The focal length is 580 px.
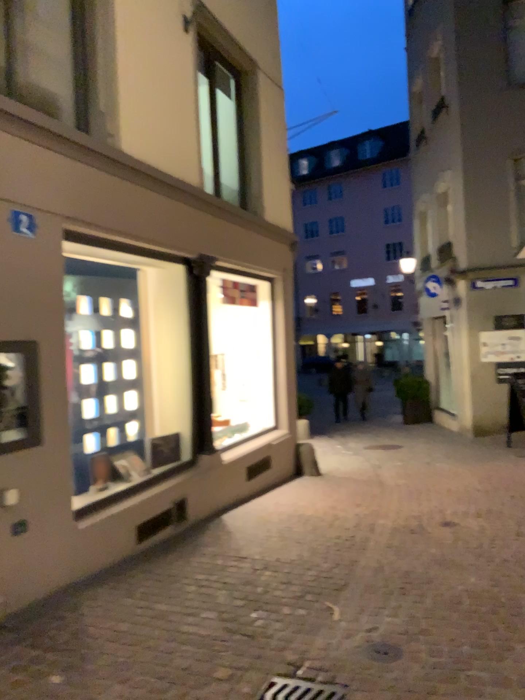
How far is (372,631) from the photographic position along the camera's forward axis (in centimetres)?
313

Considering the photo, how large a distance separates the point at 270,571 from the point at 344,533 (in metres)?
1.13

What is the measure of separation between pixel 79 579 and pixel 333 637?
1.79 m

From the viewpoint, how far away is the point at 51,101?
4.19 metres

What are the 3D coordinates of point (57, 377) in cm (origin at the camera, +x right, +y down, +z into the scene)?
(-131, 23, 375)

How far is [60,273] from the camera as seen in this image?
3811mm

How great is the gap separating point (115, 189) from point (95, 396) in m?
1.70

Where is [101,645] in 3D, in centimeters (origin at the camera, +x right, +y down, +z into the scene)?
(-83, 157, 302)

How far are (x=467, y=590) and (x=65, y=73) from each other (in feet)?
14.8

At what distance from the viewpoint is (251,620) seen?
3.29 metres

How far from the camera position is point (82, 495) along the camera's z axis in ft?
15.2

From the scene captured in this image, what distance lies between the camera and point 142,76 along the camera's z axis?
15.6ft

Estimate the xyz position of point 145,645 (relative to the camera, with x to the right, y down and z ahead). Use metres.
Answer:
(-0.60, 1.57, 3.02)

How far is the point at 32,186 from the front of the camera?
11.8 feet

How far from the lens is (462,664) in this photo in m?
2.76

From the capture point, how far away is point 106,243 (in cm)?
439

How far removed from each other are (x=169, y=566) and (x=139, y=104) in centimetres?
359
